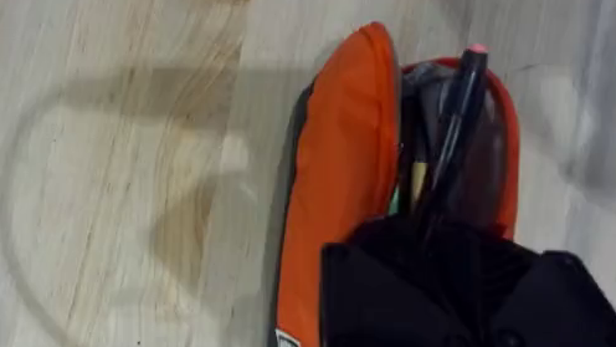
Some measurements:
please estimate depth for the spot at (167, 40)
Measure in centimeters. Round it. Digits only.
26
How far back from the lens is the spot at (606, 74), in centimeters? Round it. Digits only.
30
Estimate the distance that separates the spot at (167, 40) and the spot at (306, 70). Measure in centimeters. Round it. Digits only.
8
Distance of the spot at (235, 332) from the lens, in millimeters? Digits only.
262
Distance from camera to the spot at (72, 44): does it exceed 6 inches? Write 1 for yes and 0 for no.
1
